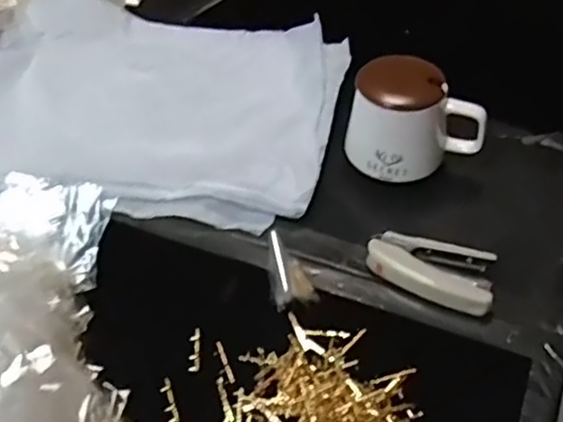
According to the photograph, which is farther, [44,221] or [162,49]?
[162,49]

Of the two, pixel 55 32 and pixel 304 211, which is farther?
pixel 55 32

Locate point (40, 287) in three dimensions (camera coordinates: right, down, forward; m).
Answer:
(-0.176, 0.056, 0.482)

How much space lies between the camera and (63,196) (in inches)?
20.75

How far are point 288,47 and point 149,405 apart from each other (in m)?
0.403

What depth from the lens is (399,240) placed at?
0.500 metres

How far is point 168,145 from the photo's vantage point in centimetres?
59.7

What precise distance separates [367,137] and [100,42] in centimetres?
32.0

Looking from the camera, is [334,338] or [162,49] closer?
[334,338]

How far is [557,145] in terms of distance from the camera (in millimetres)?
597

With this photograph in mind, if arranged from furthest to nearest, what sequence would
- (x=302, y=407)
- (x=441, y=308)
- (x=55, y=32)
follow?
(x=55, y=32), (x=441, y=308), (x=302, y=407)

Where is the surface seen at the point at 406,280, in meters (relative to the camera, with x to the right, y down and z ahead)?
(0.096, 0.053, 0.484)

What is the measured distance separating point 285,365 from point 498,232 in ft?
0.723

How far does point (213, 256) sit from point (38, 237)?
13.4cm

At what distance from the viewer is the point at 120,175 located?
1.865 feet

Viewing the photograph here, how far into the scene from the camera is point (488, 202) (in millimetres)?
552

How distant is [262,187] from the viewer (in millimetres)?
546

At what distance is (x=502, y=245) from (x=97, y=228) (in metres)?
0.332

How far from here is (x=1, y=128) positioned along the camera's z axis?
1.957ft

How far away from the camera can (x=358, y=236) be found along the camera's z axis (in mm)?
534

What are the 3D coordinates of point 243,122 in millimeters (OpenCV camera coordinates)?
(-36, -85, 614)

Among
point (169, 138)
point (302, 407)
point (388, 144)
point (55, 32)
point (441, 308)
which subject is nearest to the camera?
point (302, 407)

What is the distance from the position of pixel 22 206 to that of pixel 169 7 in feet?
1.212
